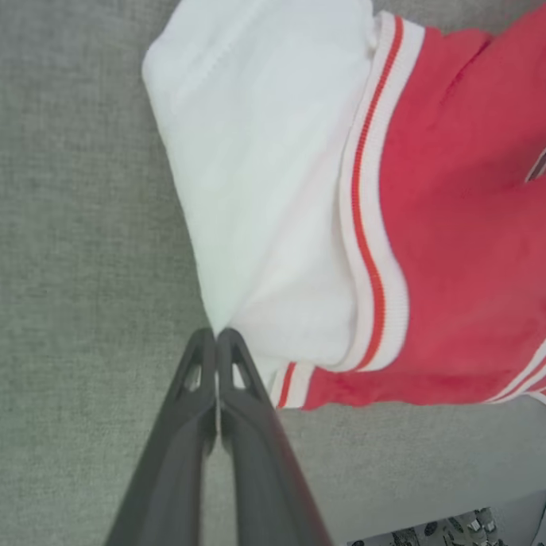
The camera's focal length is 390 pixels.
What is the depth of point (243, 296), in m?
0.117
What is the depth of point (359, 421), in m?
0.175
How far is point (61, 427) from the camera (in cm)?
12.9
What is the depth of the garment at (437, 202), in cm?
14.6
